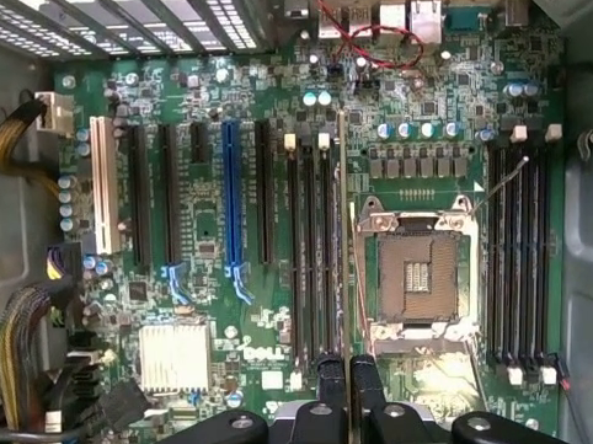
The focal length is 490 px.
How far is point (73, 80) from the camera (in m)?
0.309
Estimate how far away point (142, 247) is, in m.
0.307
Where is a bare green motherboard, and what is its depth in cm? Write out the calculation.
Pixel: (421, 135)
Endpoints: (85, 254), (562, 226)
Apparent size = √((562 − 85)² + (254 − 226)²) = 478 px
Real size ≈ 30.5 cm
Depth = focal length × real size / apparent size = 490 × 30.5 / 478 = 31.3 cm
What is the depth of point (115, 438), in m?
0.329
